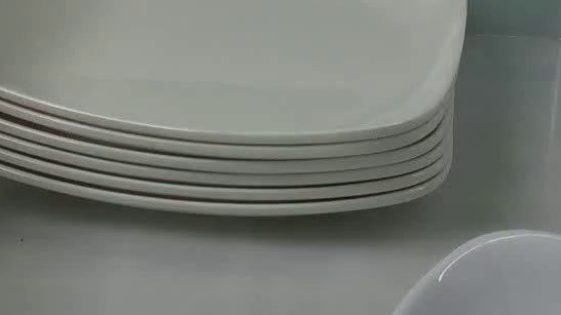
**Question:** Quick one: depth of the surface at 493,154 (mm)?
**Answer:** 498

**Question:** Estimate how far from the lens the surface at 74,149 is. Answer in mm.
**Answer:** 400

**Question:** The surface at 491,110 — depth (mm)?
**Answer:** 539

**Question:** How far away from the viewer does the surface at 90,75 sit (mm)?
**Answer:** 471

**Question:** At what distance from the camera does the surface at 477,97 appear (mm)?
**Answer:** 554

